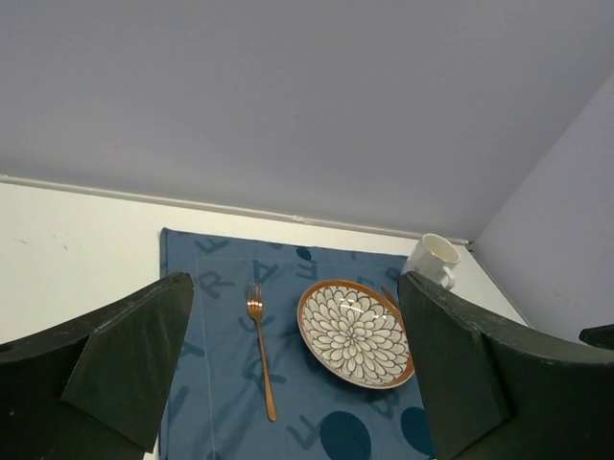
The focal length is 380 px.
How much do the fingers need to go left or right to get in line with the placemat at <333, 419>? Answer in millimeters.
Estimate: 37 mm right.
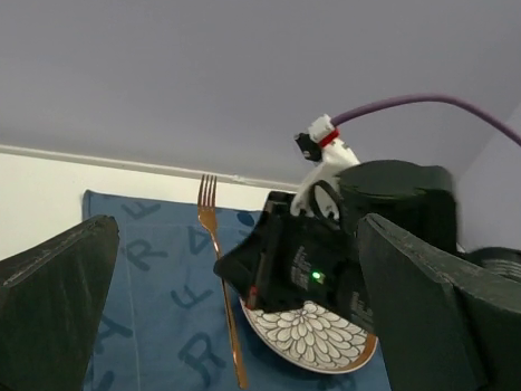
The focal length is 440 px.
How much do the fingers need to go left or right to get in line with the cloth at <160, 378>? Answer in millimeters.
Estimate: 96 mm left.
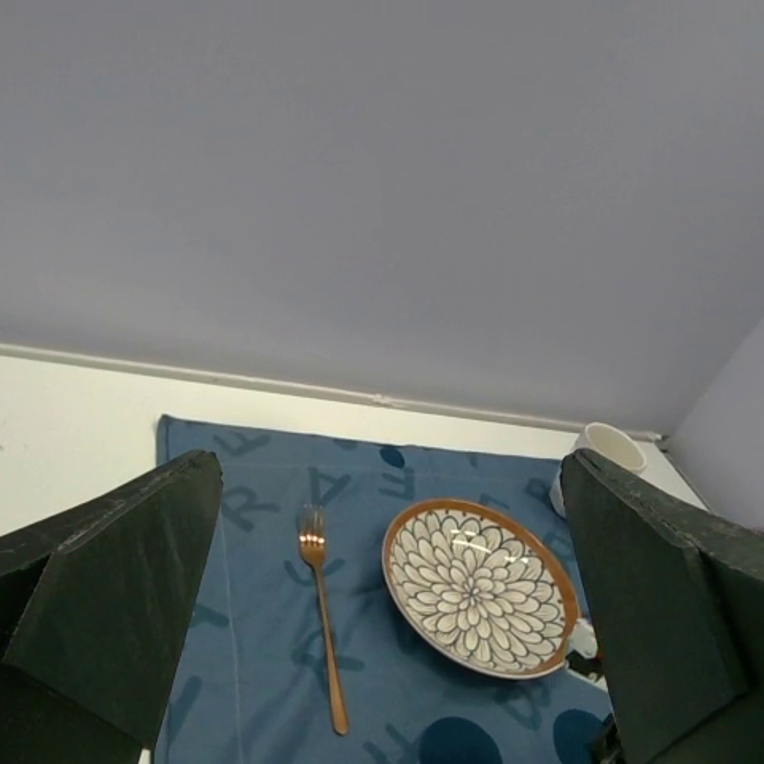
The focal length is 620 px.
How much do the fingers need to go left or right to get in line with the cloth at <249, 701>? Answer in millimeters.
Estimate: 115 mm left.
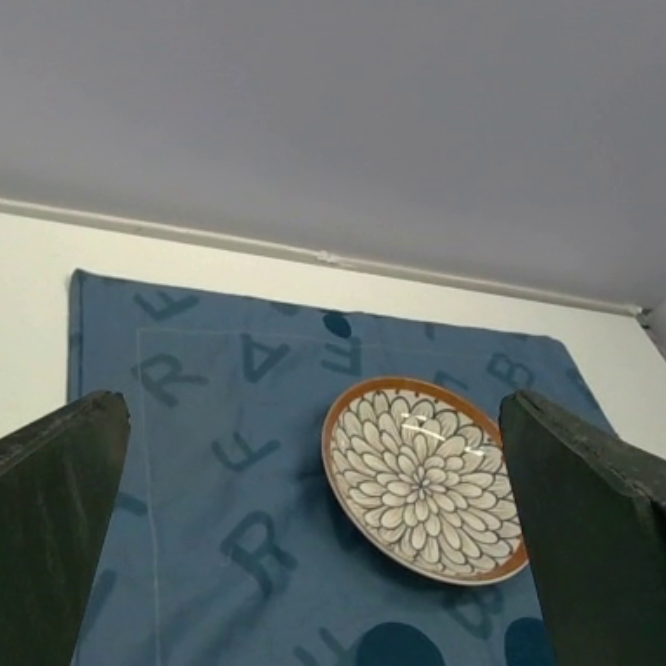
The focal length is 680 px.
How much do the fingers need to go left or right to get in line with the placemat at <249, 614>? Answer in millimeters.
Estimate: 55 mm left.
